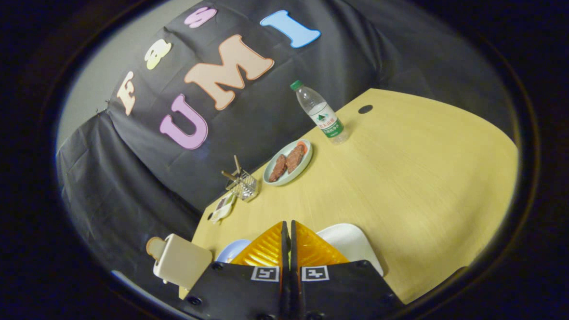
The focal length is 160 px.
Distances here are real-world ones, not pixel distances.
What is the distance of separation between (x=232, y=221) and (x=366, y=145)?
20.52 inches

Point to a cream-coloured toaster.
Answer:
[182, 262]

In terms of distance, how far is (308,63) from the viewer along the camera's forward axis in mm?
605

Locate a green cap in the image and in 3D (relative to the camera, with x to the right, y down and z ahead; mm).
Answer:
(296, 85), at (29, -221, 363)

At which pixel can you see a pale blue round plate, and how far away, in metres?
[232,250], 0.339 metres

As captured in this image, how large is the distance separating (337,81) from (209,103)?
0.644 meters

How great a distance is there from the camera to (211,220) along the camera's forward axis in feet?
2.045

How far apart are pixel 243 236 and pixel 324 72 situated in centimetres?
81.8

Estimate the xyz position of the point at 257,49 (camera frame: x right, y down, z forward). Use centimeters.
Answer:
(-13.8, -59.7, 56.5)

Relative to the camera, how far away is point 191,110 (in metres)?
0.714

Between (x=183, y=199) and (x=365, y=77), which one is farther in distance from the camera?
(x=183, y=199)

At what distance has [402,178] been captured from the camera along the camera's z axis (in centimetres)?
22.2

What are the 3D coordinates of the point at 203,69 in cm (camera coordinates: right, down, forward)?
(-42.1, -52.8, 59.9)

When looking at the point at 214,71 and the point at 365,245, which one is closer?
the point at 365,245

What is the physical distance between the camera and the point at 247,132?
2.608 feet

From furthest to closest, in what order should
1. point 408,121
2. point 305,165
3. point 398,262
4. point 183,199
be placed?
point 183,199, point 305,165, point 408,121, point 398,262

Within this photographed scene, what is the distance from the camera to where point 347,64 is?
21.92 inches

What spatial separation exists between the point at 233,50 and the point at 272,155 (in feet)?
2.245

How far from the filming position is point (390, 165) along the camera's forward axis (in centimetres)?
26.4

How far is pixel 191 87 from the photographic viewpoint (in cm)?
64.8

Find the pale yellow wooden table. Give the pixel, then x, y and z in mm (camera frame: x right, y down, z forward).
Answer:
(413, 185), at (213, 47, 194)

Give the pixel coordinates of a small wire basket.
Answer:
(242, 185)
